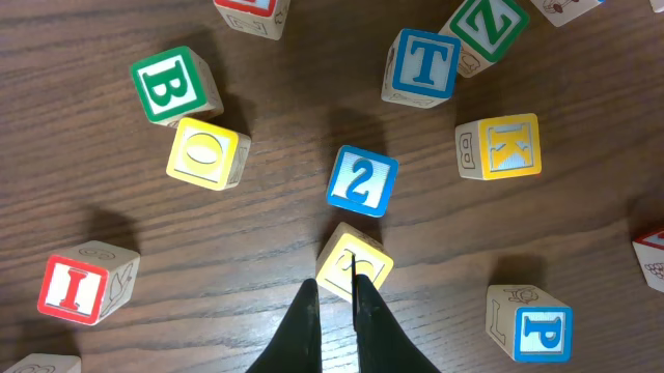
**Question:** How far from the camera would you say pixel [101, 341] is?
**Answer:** 19.9cm.

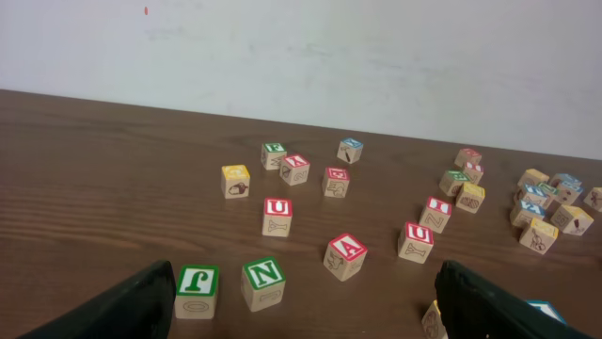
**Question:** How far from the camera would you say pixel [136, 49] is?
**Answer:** 53.1cm.

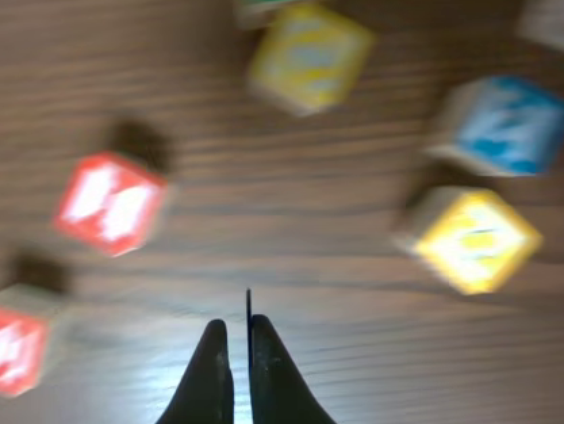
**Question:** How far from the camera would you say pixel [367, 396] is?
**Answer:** 21.0cm.

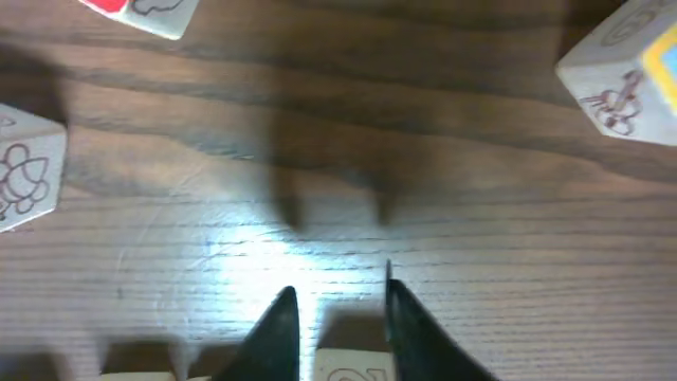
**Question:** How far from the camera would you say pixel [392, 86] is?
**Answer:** 10.4cm.

